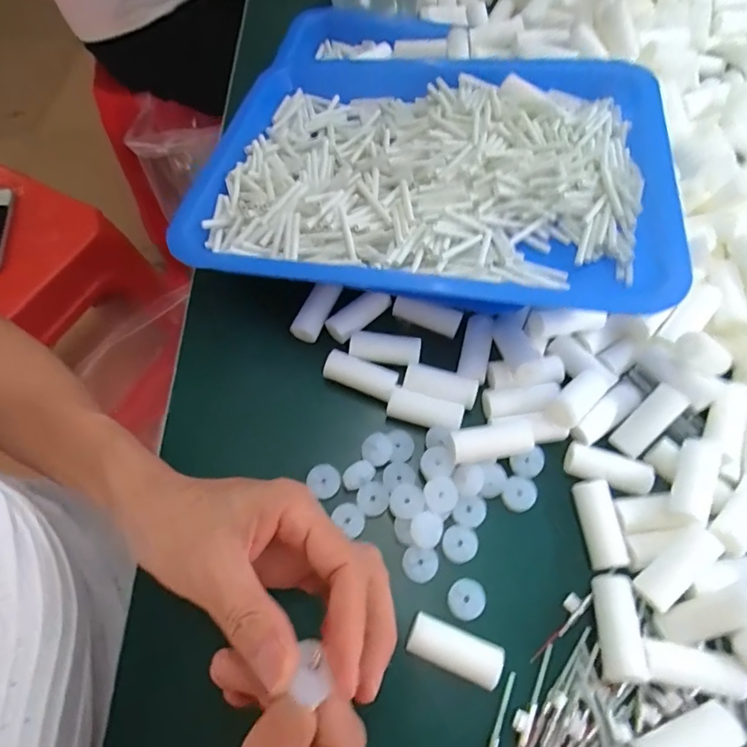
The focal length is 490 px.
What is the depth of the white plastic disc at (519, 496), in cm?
31.8
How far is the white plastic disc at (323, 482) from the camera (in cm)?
32.1
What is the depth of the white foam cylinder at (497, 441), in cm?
31.0
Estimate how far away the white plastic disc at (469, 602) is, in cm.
29.0
